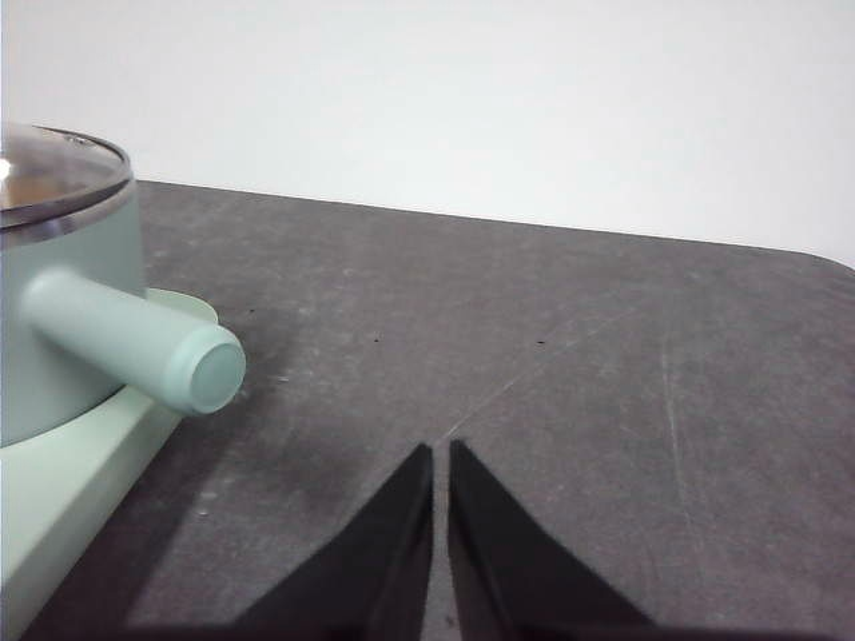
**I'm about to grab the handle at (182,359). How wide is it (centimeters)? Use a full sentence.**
The span of the handle at (182,359) from edge to edge is 2.8 centimeters.

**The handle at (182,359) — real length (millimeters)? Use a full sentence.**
The real-world length of the handle at (182,359) comes to approximately 87 millimeters.

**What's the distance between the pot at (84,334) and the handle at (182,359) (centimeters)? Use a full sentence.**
A string stretched from the pot at (84,334) to the handle at (182,359) would measure 4.8 centimeters.

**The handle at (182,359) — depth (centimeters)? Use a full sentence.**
The handle at (182,359) sits 19.1 centimeters from the camera.

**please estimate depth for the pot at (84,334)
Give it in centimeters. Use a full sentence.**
The z-distance from the camera to the pot at (84,334) is 21.2 centimeters.

